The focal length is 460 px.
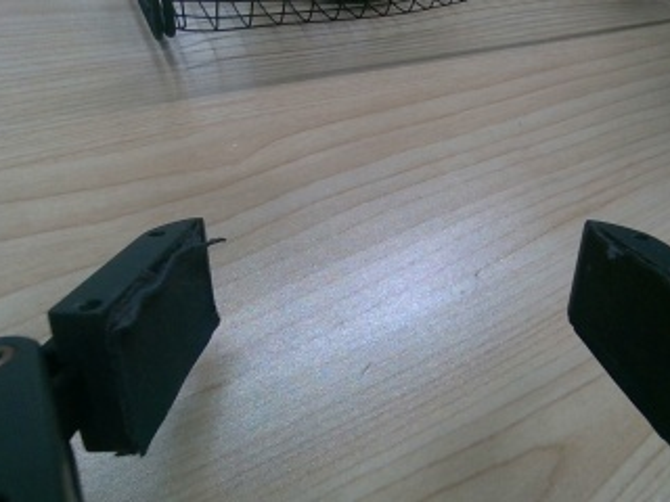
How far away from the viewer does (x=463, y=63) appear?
21.1cm

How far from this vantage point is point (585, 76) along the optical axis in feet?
0.731

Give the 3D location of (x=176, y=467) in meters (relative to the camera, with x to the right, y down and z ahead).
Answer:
(-0.036, 0.050, 0.107)

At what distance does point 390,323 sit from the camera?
13.4cm

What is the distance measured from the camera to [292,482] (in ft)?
0.354

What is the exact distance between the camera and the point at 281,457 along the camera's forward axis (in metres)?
0.111

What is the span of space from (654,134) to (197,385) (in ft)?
0.739

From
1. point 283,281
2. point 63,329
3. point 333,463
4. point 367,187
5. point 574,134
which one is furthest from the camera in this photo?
point 574,134

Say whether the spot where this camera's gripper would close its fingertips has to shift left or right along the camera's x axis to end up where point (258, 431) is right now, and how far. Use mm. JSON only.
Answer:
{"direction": "left", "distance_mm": 36}

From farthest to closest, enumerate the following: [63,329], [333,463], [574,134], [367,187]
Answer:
[574,134] > [367,187] > [333,463] > [63,329]

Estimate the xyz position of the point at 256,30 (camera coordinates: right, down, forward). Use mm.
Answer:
(-34, -95, 198)

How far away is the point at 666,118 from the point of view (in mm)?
215

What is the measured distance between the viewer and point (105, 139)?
155 millimetres

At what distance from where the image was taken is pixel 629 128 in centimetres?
20.5

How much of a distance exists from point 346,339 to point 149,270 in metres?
0.064

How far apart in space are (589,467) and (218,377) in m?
0.102

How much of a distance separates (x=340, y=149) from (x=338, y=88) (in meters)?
0.034

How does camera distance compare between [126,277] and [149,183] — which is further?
[149,183]

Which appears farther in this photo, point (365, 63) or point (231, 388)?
point (365, 63)

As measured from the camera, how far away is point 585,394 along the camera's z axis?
0.425 ft

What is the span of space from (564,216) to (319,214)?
0.094 m

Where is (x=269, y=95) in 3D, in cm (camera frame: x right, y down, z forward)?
(-2.5, -6.0, 17.8)

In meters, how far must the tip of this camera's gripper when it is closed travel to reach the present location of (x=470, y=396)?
0.041

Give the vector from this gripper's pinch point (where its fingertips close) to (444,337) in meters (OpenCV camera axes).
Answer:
(0.016, 0.018, 0.021)

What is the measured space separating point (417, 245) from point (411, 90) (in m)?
0.080

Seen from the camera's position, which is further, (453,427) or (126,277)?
(453,427)

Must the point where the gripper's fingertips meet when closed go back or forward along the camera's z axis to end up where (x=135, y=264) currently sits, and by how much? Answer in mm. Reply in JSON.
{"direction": "back", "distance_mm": 32}
